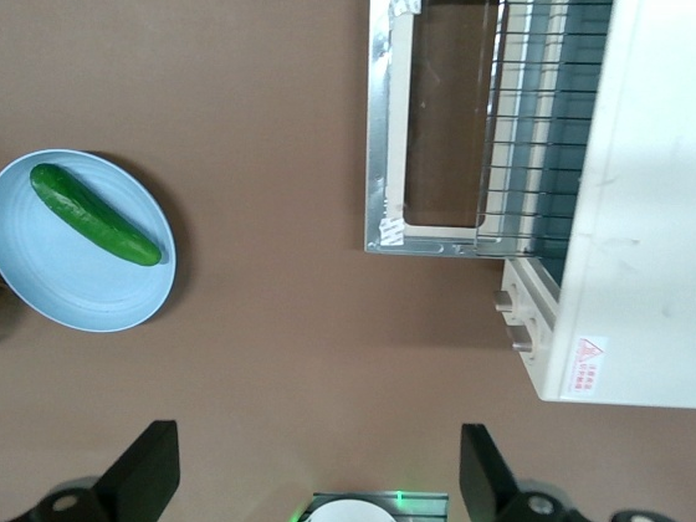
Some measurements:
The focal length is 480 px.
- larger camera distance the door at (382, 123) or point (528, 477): point (528, 477)
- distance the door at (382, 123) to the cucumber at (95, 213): 32.8 centimeters
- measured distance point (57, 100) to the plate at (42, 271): 20.9 centimeters
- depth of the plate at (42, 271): 59.1 centimeters
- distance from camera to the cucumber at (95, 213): 53.1 centimeters
